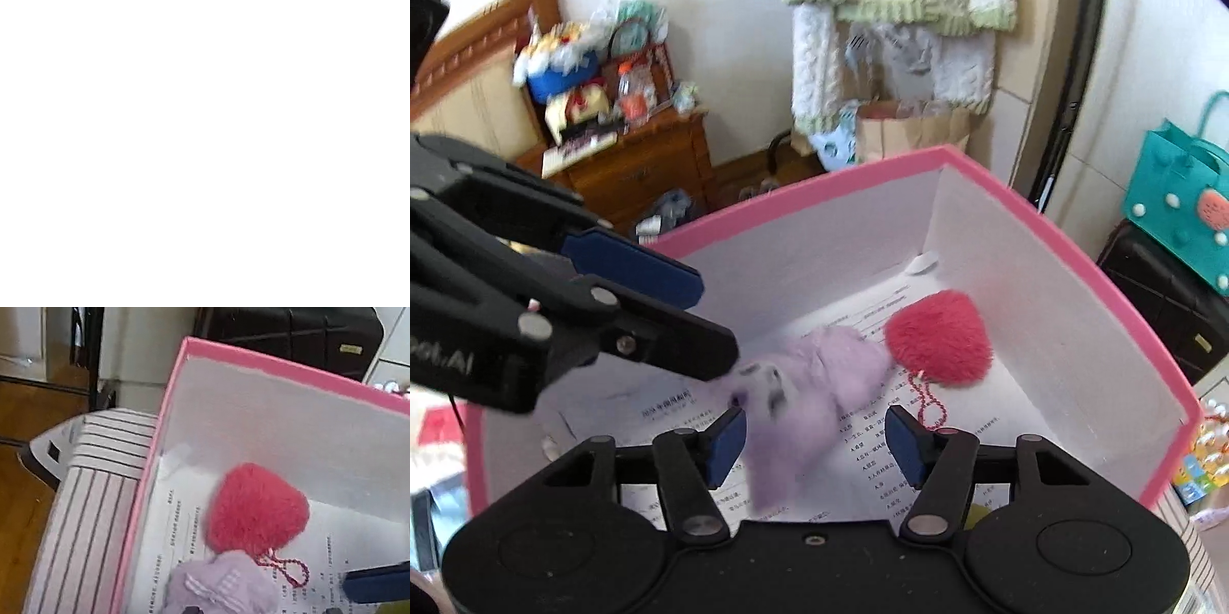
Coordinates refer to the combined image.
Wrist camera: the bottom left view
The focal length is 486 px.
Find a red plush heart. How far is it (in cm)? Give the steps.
Location: (256, 516)
Edges: (212, 495), (293, 539)
Size in the image = sqrt((293 - 212)^2 + (539 - 495)^2) = 92 px
True size ≈ 5.9 cm
Distance = focal length * true size / size in the image = 486 * 5.9 / 92 = 31.2 cm
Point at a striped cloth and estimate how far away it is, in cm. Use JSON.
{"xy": [87, 535], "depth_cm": 29.0}
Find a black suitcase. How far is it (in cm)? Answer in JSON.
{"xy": [295, 328], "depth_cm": 84.9}
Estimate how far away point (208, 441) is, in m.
0.315
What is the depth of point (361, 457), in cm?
32.0
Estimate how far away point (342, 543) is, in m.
0.341
